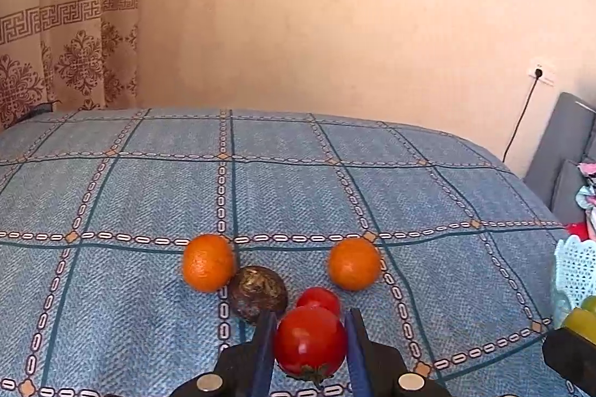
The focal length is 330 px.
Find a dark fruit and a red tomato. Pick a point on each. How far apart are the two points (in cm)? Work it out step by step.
Dark fruit: pixel (257, 288), depth ≈ 20.3 cm
Red tomato: pixel (312, 337), depth ≈ 11.2 cm
Offset in the image plane ≈ 3.3 cm
Depth offset = 20.3 - 11.2 = 9.1 cm
Distance = sqrt(offset in the image plane^2 + depth offset^2) = sqrt(3.3^2 + 9.1^2) = 9.7 cm
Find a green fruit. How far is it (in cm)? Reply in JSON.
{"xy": [582, 322], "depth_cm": 10.8}
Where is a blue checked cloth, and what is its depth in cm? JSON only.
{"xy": [38, 296], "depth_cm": 17.3}
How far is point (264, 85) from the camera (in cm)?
101.5
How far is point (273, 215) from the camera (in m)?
0.29
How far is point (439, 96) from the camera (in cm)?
110.9
